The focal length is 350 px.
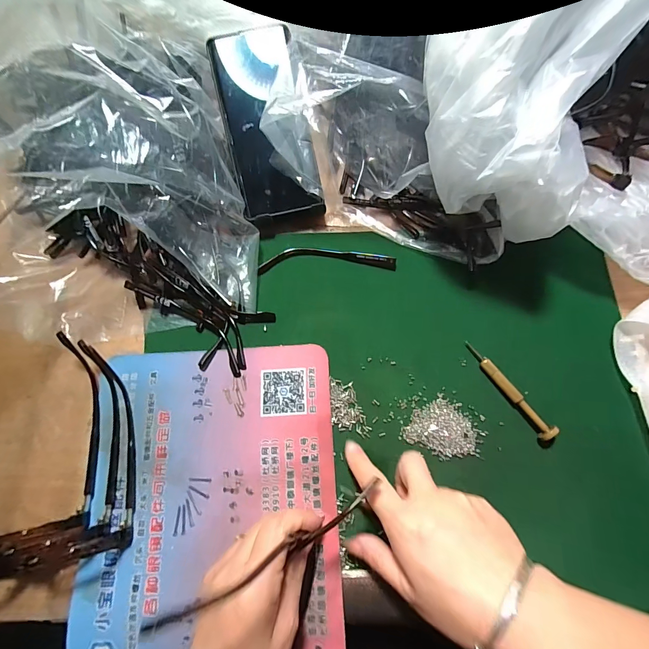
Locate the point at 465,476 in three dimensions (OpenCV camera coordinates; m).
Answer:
(0.111, 0.120, 0.274)

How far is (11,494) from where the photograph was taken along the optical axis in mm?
282

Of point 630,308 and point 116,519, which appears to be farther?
point 630,308

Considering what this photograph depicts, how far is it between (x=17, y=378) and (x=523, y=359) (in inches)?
17.39

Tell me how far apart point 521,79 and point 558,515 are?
31.2cm

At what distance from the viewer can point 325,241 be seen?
340mm

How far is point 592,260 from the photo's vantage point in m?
0.317

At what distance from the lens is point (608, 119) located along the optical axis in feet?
1.048

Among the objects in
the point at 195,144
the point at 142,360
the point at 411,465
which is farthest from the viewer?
the point at 142,360

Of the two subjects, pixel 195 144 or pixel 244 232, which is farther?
pixel 244 232

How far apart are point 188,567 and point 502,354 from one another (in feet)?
0.995

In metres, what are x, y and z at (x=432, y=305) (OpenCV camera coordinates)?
(0.097, -0.017, 0.311)

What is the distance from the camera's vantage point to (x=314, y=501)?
0.271 metres

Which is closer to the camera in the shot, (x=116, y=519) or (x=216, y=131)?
(x=116, y=519)

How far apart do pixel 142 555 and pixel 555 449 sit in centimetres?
33.2

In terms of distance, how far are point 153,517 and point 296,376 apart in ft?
0.510

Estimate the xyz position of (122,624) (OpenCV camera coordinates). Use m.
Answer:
(-0.146, 0.217, 0.250)

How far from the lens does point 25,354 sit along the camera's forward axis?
313mm

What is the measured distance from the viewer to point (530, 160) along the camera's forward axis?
0.222 meters

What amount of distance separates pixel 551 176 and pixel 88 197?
0.328m

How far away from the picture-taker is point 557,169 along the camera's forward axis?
226 millimetres

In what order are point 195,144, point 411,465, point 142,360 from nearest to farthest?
point 411,465 < point 195,144 < point 142,360

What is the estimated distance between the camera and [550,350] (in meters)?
0.297
